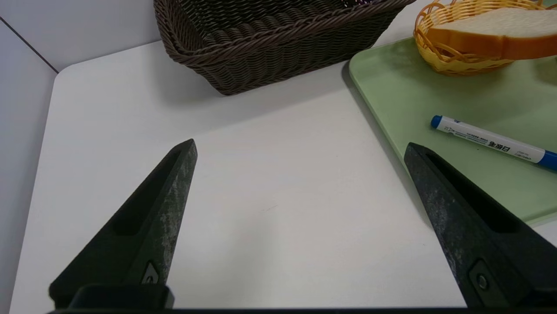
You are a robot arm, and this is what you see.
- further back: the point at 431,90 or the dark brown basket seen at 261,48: The point at 431,90.
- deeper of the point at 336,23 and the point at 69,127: The point at 69,127.
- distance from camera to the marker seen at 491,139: 29.1 centimeters.
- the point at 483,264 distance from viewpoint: 7.6 centimeters.
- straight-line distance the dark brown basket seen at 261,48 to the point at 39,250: 32.3 centimeters.
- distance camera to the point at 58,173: 35.0 centimeters.
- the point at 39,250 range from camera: 30.0 centimeters.
